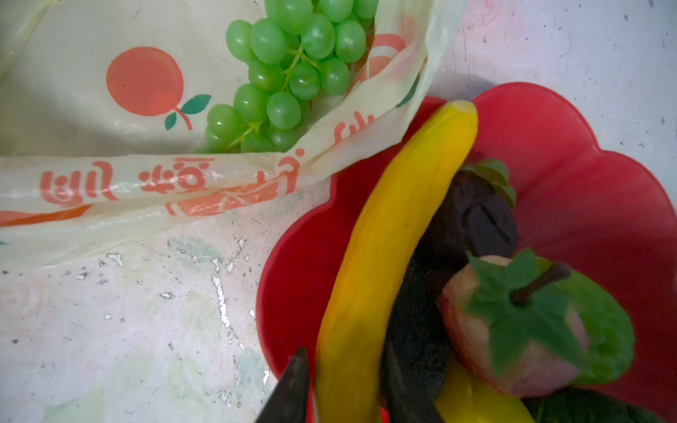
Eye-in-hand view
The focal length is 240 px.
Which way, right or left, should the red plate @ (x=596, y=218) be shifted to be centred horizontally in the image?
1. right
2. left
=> 2. left
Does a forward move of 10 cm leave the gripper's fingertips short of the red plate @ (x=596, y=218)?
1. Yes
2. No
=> 2. No
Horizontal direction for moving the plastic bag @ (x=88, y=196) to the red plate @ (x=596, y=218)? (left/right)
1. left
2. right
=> 2. right
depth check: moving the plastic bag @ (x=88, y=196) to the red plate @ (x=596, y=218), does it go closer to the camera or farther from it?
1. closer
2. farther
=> 2. farther
